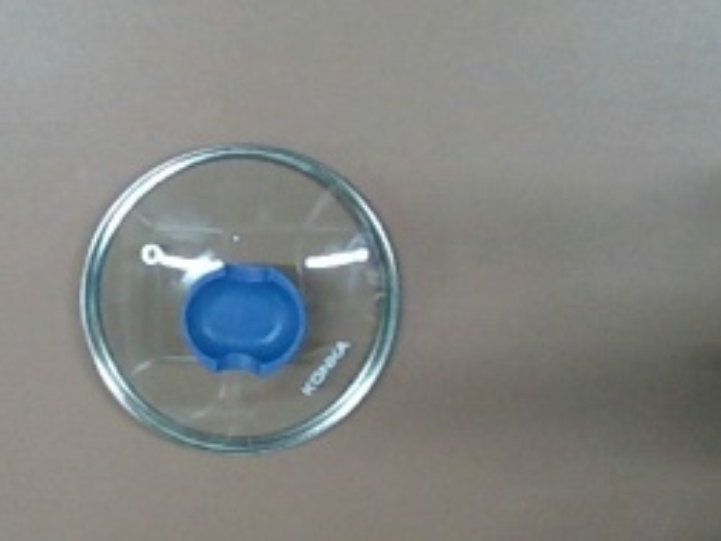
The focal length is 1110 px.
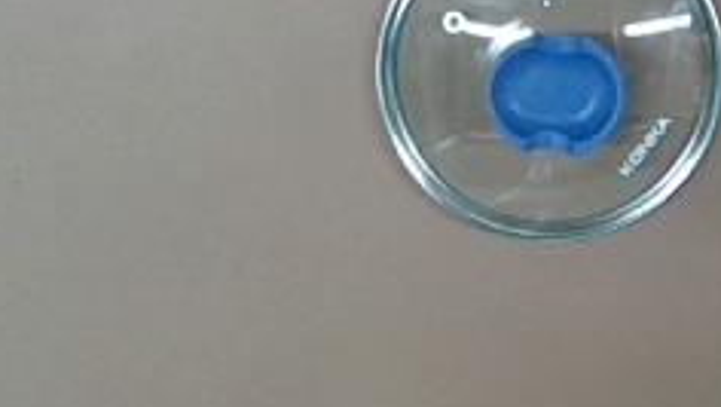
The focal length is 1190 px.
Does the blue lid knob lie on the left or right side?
right
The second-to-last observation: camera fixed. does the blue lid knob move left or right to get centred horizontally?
right
